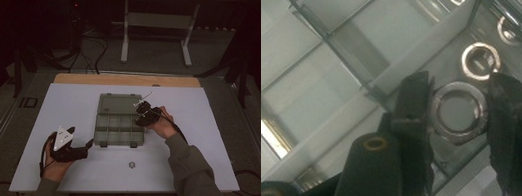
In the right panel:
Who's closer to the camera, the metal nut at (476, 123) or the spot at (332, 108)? the metal nut at (476, 123)
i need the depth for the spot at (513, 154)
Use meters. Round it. 0.07 m
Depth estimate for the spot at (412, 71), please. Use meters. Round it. 0.15 m
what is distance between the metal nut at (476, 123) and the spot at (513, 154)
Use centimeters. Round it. 2 cm
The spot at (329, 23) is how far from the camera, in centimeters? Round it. 16 cm
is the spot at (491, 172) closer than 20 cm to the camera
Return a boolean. true
